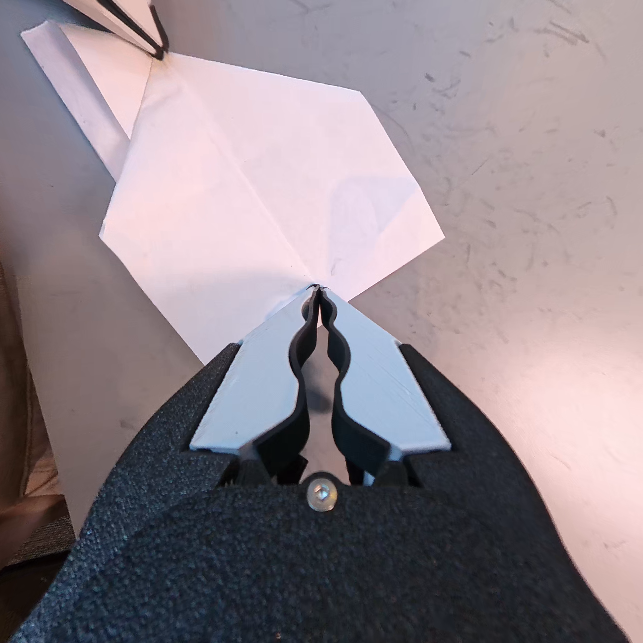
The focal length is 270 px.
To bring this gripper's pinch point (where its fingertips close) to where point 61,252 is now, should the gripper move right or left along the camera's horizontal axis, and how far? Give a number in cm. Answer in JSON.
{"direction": "left", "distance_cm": 15.3}

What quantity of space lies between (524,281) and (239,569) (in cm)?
17.4

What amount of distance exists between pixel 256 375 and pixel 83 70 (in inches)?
8.12

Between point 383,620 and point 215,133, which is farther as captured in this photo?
point 215,133

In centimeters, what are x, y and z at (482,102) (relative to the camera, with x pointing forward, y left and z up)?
(14.4, -8.6, 11.7)

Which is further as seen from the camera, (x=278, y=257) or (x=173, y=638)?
(x=278, y=257)

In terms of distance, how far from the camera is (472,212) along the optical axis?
0.484ft

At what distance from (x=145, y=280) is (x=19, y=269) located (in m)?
0.077

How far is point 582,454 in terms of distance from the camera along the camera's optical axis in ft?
0.498

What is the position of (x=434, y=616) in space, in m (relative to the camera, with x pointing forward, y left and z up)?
(0.038, -0.016, -0.042)

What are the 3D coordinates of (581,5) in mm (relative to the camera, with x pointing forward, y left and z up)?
(139, -133, 163)

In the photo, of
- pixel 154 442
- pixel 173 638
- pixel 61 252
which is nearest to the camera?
pixel 173 638

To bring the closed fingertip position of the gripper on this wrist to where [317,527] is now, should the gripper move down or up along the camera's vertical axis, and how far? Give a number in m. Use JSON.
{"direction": "down", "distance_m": 0.051}

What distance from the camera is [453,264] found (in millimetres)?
150

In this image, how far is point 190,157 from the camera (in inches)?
6.00

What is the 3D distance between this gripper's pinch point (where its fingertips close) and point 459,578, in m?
0.125

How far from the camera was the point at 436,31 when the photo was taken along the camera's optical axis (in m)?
0.143

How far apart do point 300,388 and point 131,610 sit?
51 mm

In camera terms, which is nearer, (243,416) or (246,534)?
(246,534)

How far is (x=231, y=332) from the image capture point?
15.8 centimetres

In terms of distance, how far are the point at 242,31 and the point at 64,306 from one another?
0.611ft

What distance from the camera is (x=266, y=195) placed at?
5.99 inches

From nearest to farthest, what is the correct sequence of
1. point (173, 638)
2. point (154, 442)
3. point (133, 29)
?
point (173, 638) → point (154, 442) → point (133, 29)

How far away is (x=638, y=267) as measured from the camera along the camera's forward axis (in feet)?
0.475

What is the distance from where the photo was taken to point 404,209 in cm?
14.9

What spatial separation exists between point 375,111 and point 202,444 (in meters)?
0.175

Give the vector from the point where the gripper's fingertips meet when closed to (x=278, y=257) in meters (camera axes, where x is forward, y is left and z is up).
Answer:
(0.001, 0.025, 0.022)
